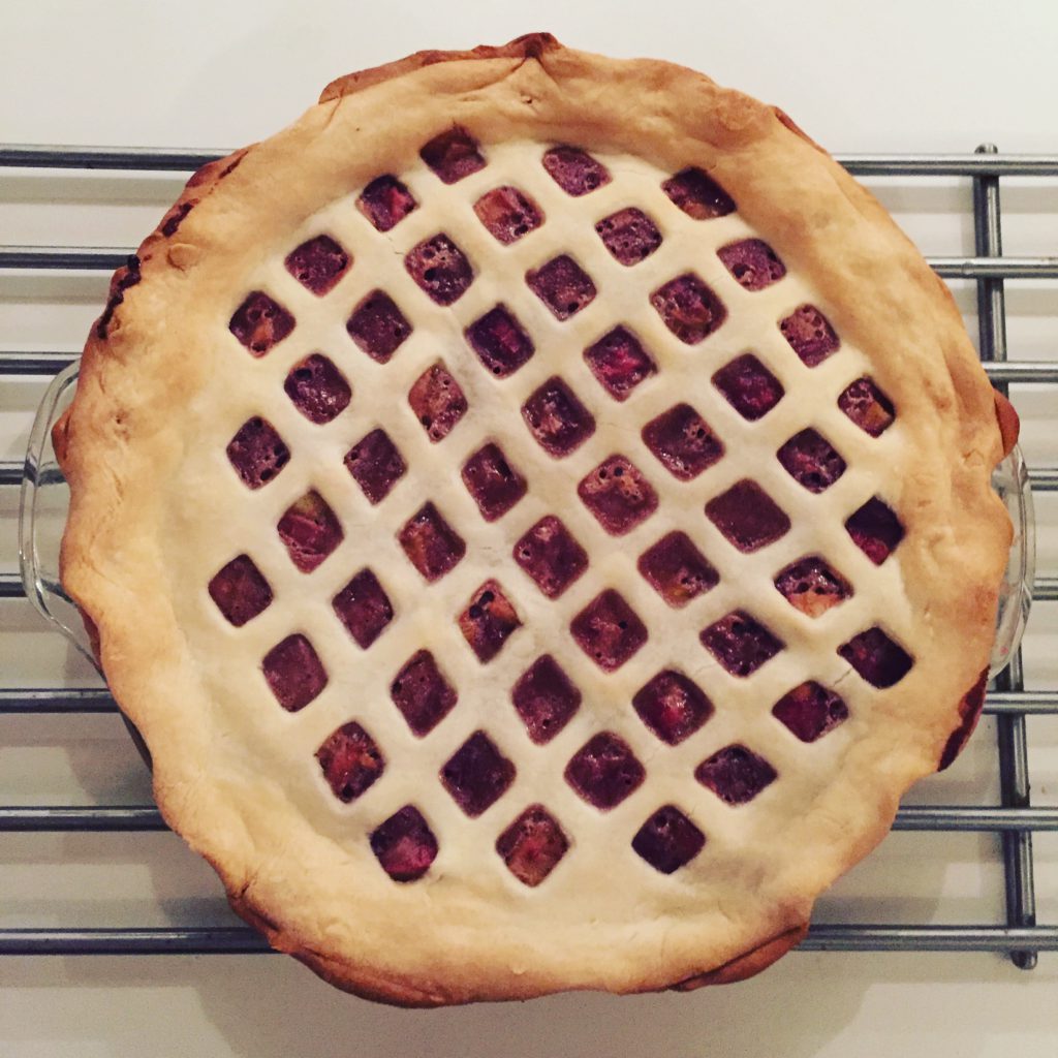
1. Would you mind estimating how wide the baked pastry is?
24.4 cm
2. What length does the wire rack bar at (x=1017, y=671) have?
24.1 cm
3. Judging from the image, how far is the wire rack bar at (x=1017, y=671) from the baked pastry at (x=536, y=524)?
15.5 cm
